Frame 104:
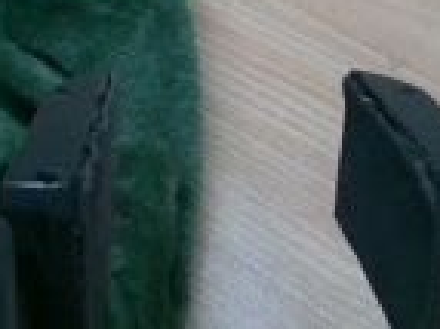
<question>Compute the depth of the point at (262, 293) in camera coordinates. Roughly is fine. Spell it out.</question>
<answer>One hundred fifty-six millimetres</answer>
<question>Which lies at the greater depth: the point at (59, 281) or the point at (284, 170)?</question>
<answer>The point at (284, 170)</answer>
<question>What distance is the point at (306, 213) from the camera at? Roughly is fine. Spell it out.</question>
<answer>One hundred sixty-four millimetres</answer>
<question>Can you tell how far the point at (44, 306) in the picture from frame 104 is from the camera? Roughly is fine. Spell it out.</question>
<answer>Seventy-five millimetres</answer>
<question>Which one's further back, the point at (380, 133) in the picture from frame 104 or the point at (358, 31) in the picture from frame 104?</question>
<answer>The point at (358, 31) in the picture from frame 104</answer>
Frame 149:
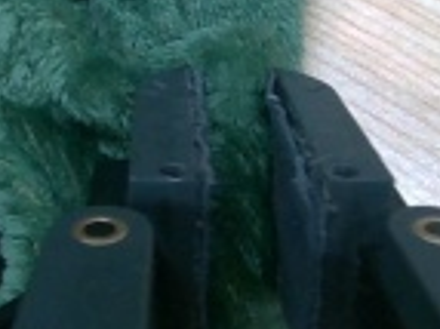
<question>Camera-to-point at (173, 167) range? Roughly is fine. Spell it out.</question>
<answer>Seventy-four millimetres</answer>
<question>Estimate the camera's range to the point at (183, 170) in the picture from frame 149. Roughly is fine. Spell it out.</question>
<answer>Seventy-three millimetres</answer>
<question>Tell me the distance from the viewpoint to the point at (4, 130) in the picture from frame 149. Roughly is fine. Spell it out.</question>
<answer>Eighty-seven millimetres</answer>
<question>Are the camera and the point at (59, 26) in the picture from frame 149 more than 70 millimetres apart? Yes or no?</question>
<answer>Yes</answer>
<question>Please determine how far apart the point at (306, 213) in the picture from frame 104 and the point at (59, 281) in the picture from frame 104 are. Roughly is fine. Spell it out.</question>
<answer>Ninety-eight millimetres</answer>
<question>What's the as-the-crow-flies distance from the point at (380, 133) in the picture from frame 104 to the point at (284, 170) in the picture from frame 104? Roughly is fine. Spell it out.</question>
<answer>Eighty millimetres</answer>
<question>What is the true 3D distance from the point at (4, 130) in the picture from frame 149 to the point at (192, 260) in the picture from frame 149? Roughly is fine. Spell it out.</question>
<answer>Thirty-two millimetres</answer>
